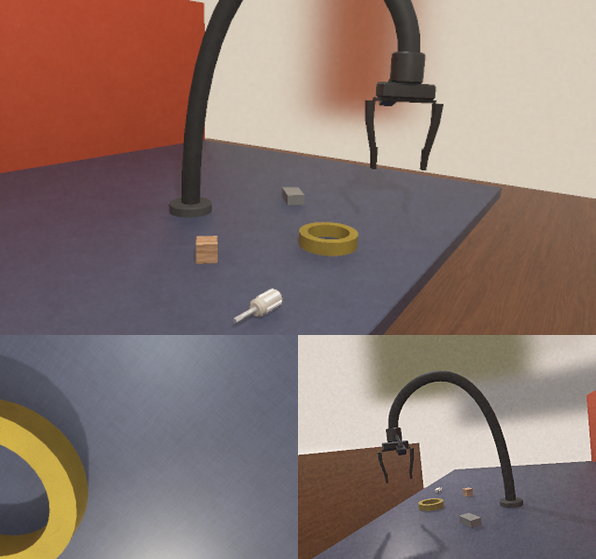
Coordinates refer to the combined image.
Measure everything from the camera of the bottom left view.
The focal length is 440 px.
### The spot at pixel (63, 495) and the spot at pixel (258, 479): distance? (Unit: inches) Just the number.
4.5

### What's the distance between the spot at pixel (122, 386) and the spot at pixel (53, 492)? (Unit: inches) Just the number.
2.8

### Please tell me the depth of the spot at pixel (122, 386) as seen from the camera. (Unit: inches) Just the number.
10.0

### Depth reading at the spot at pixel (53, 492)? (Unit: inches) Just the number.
10.2

